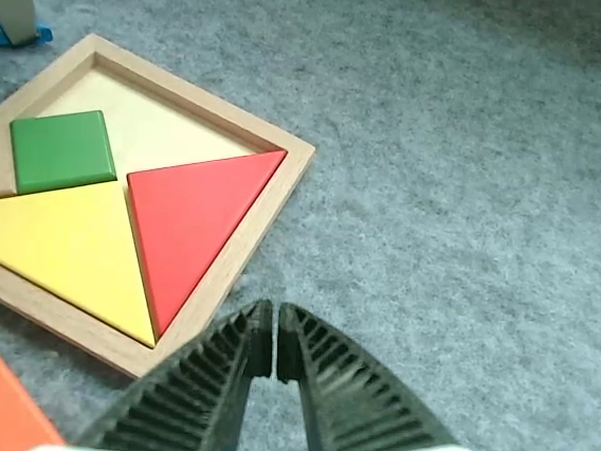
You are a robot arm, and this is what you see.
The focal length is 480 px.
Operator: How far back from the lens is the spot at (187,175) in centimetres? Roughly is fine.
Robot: 20
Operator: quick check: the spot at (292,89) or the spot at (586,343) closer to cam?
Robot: spot at (586,343)
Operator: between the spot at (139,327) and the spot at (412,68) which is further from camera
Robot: spot at (412,68)
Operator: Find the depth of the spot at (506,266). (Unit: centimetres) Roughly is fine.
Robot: 22
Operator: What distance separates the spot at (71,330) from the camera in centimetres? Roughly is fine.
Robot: 16
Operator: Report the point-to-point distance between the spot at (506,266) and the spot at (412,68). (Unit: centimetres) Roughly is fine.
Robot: 13
